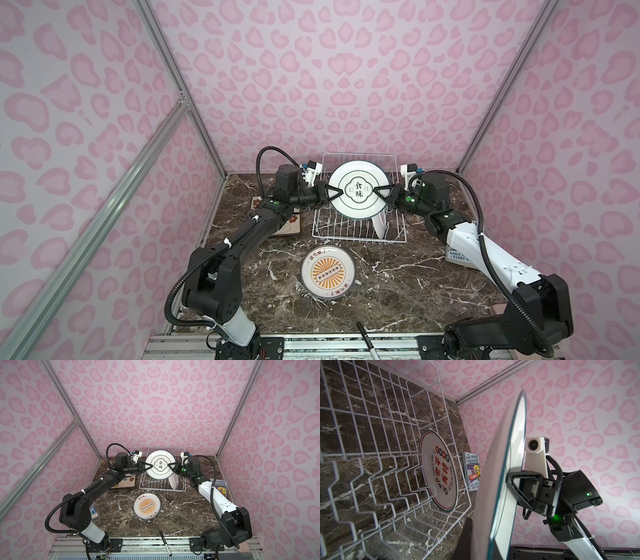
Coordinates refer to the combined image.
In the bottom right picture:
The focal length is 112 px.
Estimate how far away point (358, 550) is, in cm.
20.7
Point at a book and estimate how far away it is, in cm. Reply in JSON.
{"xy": [472, 472], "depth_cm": 61.5}
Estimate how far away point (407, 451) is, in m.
0.333
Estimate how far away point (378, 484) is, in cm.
25.6
